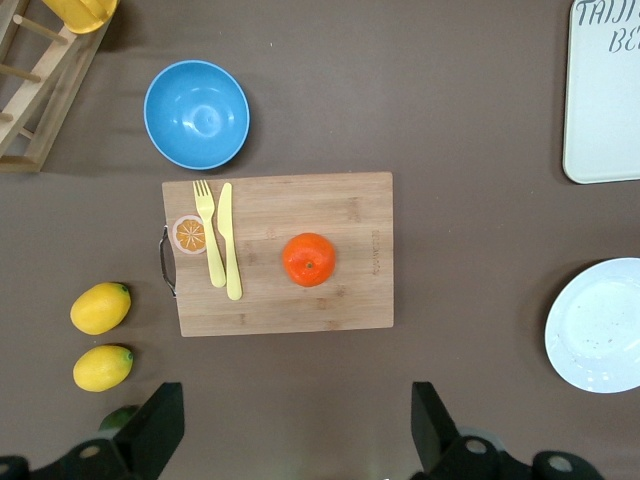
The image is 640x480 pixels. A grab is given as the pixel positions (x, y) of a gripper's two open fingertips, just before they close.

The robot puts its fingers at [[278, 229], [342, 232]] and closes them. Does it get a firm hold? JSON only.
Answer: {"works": false, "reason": "slips"}

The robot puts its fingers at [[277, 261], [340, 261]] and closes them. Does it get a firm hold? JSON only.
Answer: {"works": true}

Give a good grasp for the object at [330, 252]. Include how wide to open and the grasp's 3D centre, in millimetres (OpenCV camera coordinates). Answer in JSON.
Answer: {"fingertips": [[276, 256], [340, 260]], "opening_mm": 90, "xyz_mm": [-21, 21, 550]}

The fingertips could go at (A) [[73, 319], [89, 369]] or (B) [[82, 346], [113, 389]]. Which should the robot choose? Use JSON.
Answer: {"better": "B", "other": "finger_hits_object"}

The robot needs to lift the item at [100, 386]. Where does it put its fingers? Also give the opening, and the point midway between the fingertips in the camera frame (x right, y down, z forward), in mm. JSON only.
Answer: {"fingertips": [[84, 344], [128, 383]], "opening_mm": 89, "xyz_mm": [-330, 183, 586]}

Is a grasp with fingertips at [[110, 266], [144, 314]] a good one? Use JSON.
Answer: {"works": false, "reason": "slips"}

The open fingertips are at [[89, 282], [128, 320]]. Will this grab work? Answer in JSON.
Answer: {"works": true}

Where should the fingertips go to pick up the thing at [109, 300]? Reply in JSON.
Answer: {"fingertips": [[87, 282], [123, 328]]}

